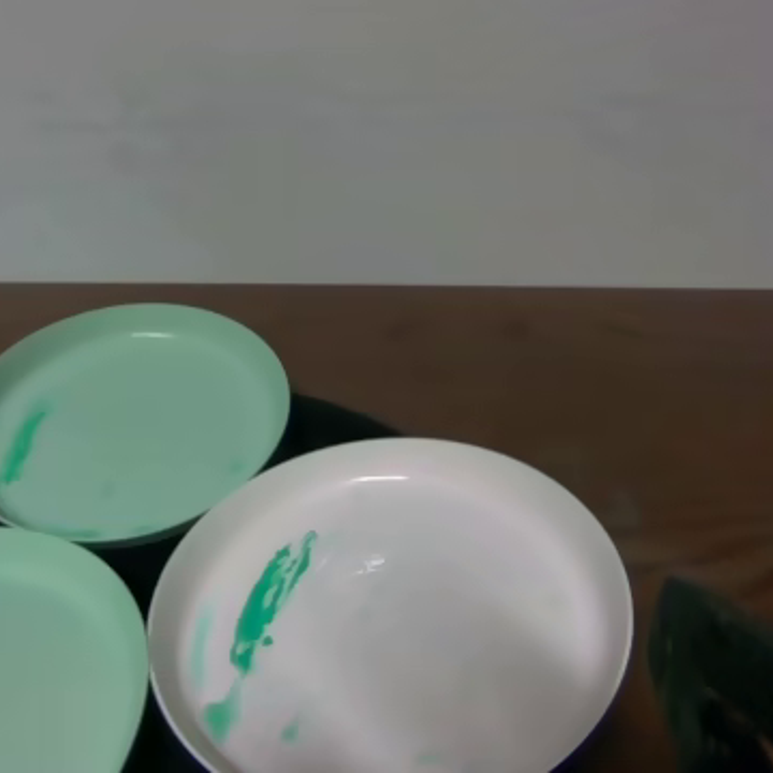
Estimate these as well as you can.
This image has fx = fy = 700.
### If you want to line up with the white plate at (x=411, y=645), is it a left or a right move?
Right.

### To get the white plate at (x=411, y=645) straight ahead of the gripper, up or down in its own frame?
Down.

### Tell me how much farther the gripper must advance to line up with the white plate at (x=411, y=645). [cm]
Roughly 13.4 centimeters.

